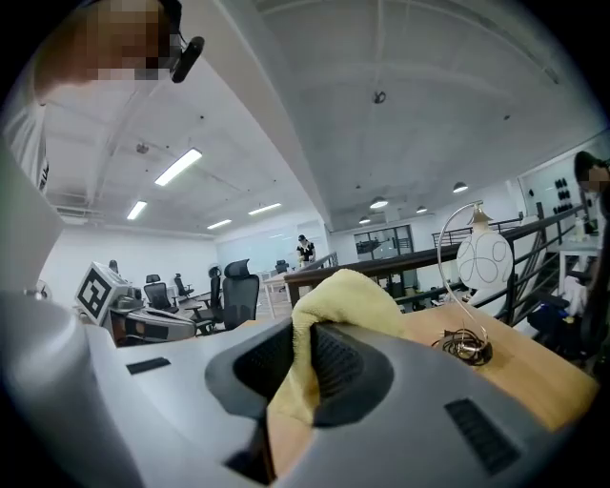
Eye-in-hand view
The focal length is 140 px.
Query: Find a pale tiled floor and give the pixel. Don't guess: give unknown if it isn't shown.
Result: unknown
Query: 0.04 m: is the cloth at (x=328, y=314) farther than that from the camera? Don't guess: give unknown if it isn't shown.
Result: yep
